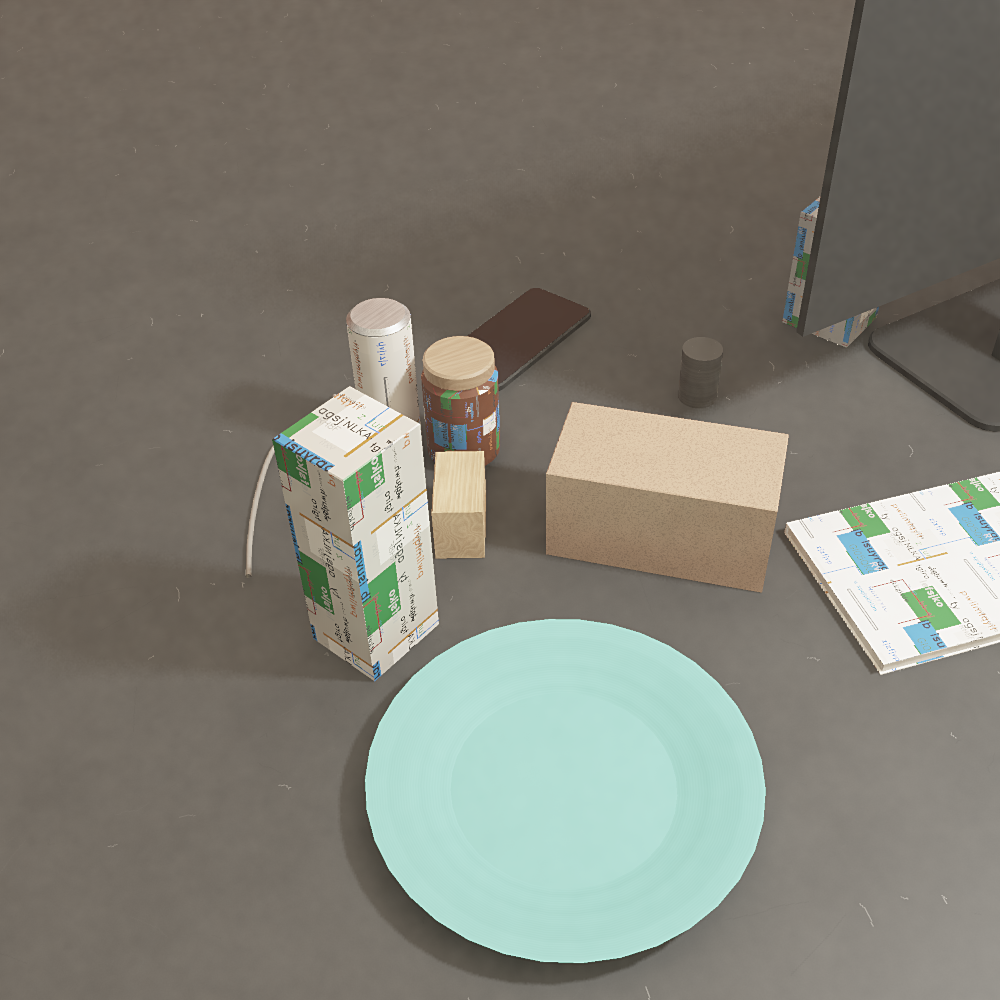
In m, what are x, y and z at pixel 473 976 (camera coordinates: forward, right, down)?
(0.699, -0.016, 0.283)

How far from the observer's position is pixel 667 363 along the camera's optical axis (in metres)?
1.129

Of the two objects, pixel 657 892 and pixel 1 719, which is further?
pixel 1 719

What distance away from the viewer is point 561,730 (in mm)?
820

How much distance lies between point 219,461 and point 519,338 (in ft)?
1.031

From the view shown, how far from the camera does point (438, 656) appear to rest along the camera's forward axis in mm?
849

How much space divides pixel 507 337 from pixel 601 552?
0.309 m

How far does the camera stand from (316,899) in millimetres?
737

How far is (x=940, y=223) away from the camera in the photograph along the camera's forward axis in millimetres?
948

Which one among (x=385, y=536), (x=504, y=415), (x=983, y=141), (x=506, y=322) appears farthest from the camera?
(x=506, y=322)

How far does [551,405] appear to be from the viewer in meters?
1.087

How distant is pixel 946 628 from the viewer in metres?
0.867

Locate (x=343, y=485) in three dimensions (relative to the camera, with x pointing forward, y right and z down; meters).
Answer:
(0.725, -0.097, -0.009)

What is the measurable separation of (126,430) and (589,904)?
617mm

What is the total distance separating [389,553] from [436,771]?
15.1cm

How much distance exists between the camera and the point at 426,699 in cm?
82.7

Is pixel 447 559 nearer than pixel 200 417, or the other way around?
pixel 447 559
